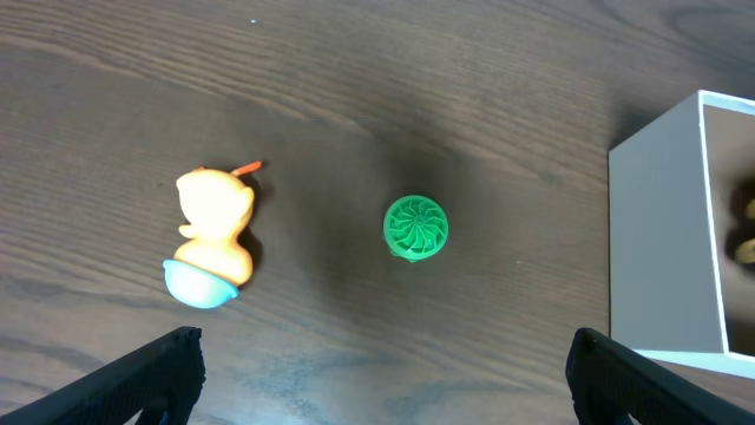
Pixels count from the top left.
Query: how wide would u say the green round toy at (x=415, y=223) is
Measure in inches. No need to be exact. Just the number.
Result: 2
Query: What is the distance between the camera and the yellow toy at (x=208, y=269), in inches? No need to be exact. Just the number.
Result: 10
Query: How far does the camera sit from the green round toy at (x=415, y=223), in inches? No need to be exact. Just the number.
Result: 12
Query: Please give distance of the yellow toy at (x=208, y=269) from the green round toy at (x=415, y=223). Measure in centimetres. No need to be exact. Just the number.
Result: 15
